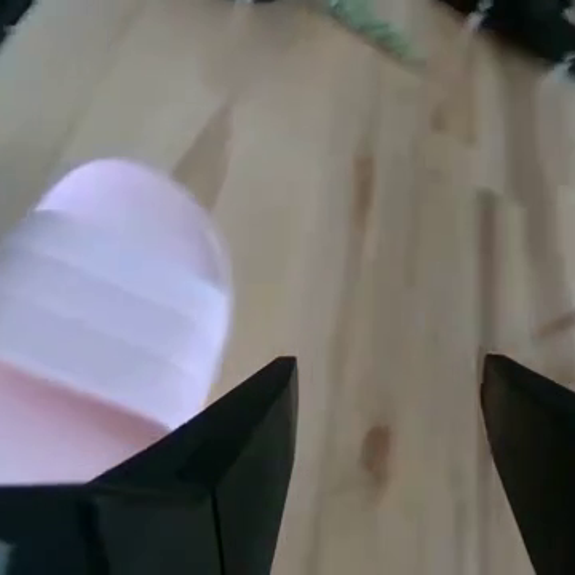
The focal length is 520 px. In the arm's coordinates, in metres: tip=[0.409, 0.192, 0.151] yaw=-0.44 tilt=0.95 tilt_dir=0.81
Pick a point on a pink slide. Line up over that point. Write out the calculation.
Pink slide: pixel (63, 361)
Going straight down, the gripper lands at: (233, 491)
Offset right in the image ~ -0.075 m
Offset up in the image ~ 0.027 m
Image right, in the arm's axes = (cos(yaw), sin(yaw)) = (cos(-0.44), sin(-0.44)) = (0.905, -0.426)
Image up, in the arm's axes = (-sin(yaw), cos(yaw)) = (0.426, 0.905)
Move = offset right * image right + offset up * image up = -0.075 * (0.905, -0.426) + 0.027 * (0.426, 0.905) = (-0.056, 0.056) m
Goal = tip + move = (0.409, 0.192) + (-0.056, 0.056) = (0.353, 0.248) m
Distance to move = sqrt((-0.056)**2 + 0.056**2) = 0.079 m
Already lined up (within 0.02 m)? 0.079 >= 0.02, so no
